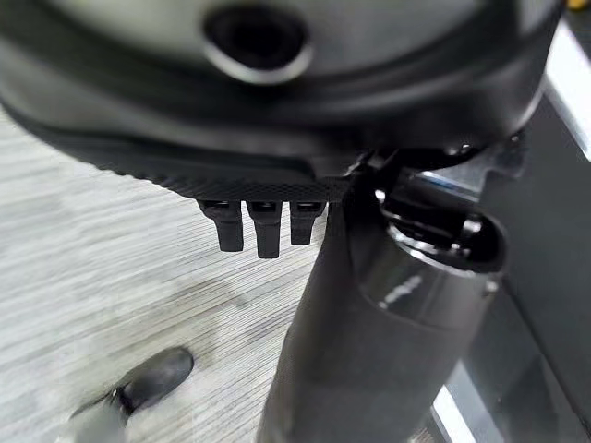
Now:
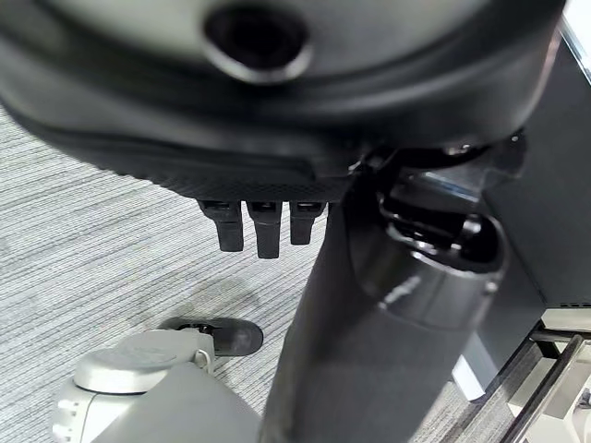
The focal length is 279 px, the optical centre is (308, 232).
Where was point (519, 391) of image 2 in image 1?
out of view
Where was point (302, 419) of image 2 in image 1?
on the gripper
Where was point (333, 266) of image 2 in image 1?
on the gripper
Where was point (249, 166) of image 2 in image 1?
on the gripper
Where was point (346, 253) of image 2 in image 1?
on the gripper
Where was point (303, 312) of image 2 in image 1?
on the gripper
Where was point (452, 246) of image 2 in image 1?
on the gripper
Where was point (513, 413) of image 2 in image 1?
out of view
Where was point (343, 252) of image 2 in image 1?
on the gripper
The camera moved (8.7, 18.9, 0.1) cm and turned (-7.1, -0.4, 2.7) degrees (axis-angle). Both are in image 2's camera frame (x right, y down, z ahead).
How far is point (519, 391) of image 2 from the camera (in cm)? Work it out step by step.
Match in image 1: out of view, so can't triangulate
Depth by eye ≈ 71.6 cm
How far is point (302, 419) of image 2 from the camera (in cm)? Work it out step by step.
Match in image 1: it moves with the camera, so can't triangulate
Depth by eye ≈ 7.4 cm
